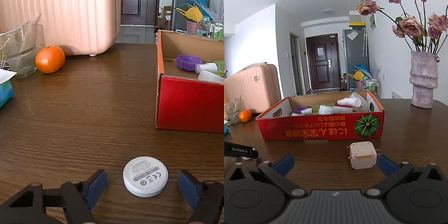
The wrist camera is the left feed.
- I need the actual distance from the pink suitcase at (x=66, y=6) to point (x=137, y=164), not the on-screen one. I need it in inches.
- 13.9 inches
- So is the pink suitcase at (x=66, y=6) further from the camera than 6 inches, would you say? (yes/no)
- yes
- Camera-to-white round disc at (x=145, y=179) range? I need it in inches.
- 5.9 inches
- the depth at point (x=38, y=206)? I need it in inches.
- 2.9 inches
